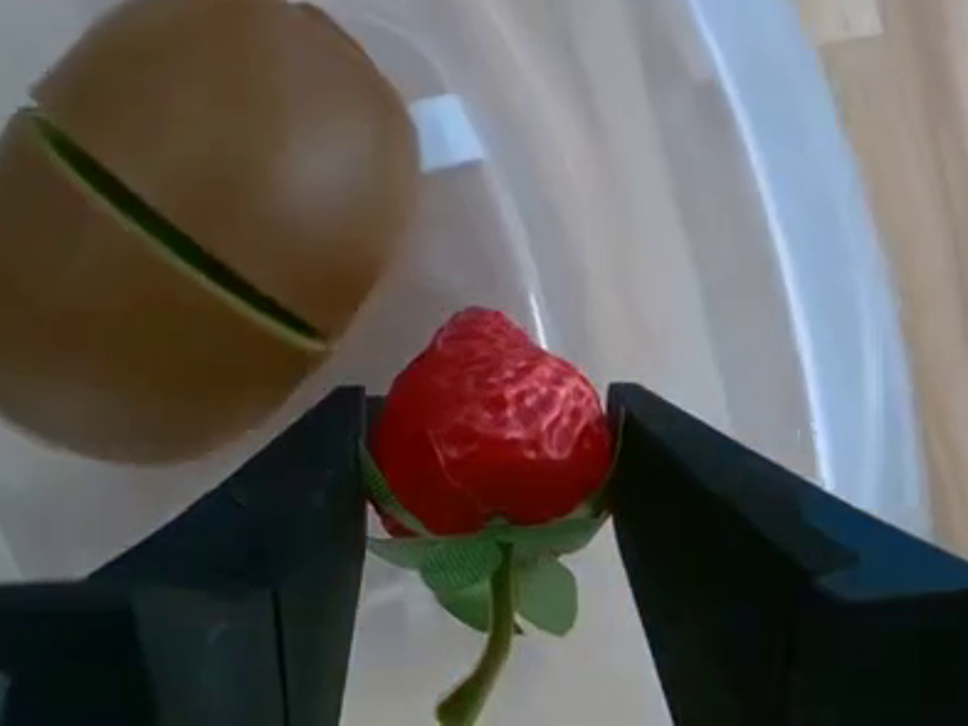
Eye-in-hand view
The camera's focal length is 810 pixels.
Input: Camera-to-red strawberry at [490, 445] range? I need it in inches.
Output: 3.5
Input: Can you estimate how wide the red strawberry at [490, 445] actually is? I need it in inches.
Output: 1.0
